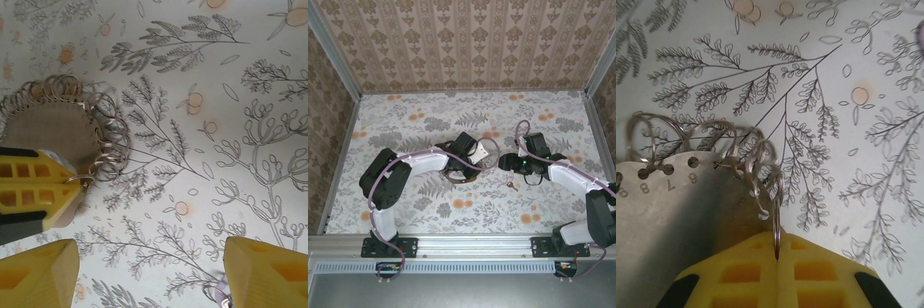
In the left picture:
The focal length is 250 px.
Seen from the gripper's frame, the fingertips reach the tag at x=218, y=295 by moving 4.1 centimeters to the right, 6.8 centimeters down and 2.9 centimeters forward.
The remaining forward travel before the fingers are even with the disc at x=43, y=131 is 15.8 centimeters.
The left/right displacement of the disc at x=43, y=131 relative to the tool tip is 10.0 centimeters to the left.
